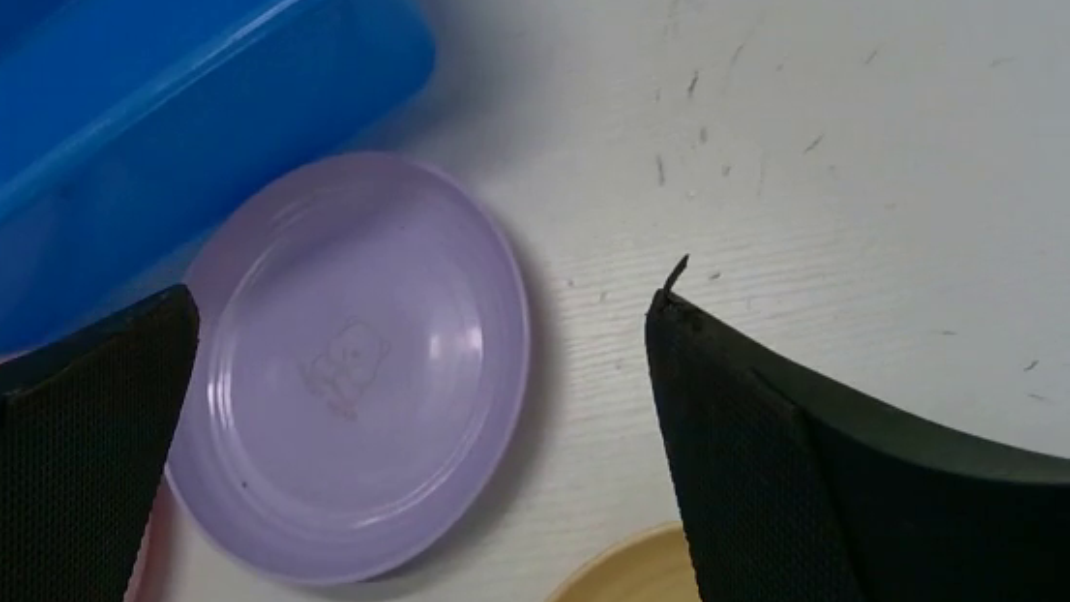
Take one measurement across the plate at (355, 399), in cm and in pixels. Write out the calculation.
Actual size: about 20.6 cm
Opposite edges: (331, 584), (373, 154)
Size in pixels = sqrt((373 - 331)^2 + (584 - 154)^2) = 432 px
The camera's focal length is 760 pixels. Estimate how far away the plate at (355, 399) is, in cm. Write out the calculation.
Distance = focal length * actual size / size in pixels = 760 * 20.6 / 432 = 36.2 cm
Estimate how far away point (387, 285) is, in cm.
37.9
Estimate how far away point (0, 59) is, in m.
0.572
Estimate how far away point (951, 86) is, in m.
0.307
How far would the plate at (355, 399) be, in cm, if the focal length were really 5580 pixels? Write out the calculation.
Distance = focal length * actual size / size in pixels = 5580 * 20.6 / 432 = 266.1 cm
